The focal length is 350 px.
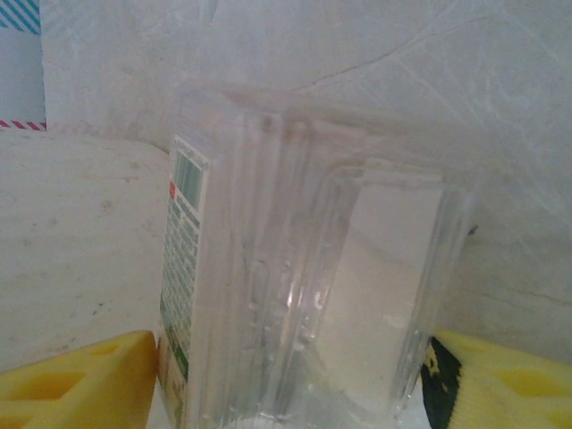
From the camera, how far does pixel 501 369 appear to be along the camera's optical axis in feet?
0.226

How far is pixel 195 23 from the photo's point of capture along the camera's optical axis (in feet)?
0.517

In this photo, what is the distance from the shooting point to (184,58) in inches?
6.53

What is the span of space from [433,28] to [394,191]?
0.143ft

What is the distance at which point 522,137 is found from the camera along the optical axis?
8.0 cm

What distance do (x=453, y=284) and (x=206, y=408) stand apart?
6.9cm

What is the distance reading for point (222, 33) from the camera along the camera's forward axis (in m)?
0.146

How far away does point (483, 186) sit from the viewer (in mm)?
87

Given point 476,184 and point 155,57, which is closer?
point 476,184

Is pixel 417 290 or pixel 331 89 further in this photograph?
pixel 331 89

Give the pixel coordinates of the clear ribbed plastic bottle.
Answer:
[295,269]

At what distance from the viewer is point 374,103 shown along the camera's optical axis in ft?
0.340

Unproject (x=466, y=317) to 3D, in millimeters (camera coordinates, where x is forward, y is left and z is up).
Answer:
(93, -49, -27)

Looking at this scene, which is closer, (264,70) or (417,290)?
(417,290)

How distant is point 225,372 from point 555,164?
8.6 centimetres

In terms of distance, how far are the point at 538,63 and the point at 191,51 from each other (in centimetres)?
13.7

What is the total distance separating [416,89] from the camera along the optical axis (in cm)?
9.5

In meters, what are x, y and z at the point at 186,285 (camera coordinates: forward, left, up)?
(0.076, 0.021, -0.015)
